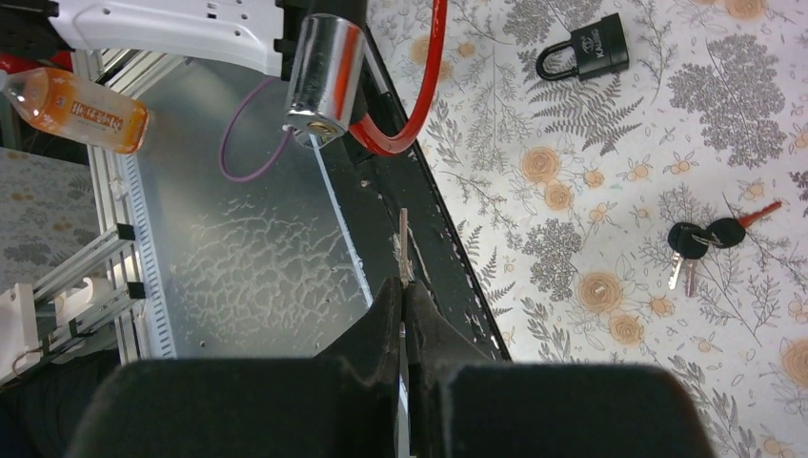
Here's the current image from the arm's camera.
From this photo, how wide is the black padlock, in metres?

About 0.053 m.

